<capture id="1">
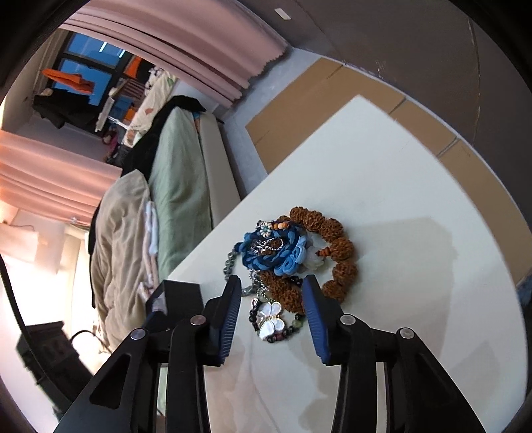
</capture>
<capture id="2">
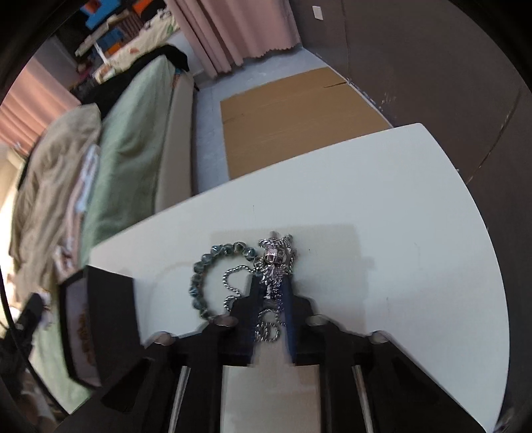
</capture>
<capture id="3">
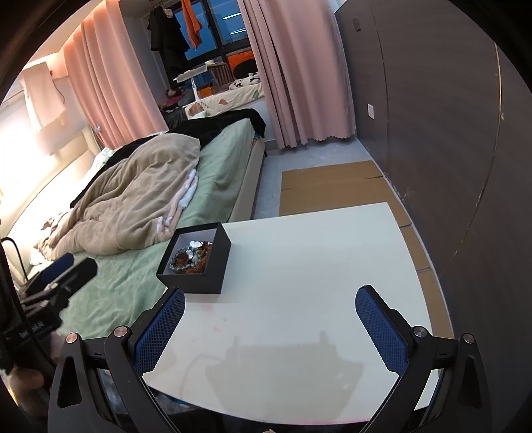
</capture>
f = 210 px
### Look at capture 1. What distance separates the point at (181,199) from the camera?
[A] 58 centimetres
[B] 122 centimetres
[A]

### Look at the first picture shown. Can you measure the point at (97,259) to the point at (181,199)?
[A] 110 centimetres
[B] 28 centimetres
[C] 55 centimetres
[C]

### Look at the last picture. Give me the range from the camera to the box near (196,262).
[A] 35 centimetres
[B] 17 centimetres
[A]

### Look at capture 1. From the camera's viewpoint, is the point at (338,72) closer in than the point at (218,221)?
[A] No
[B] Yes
[A]

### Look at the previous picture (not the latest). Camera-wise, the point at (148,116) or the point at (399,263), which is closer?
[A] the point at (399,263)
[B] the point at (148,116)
[A]

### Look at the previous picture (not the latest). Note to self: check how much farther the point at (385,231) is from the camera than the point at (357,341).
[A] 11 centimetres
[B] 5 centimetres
[B]

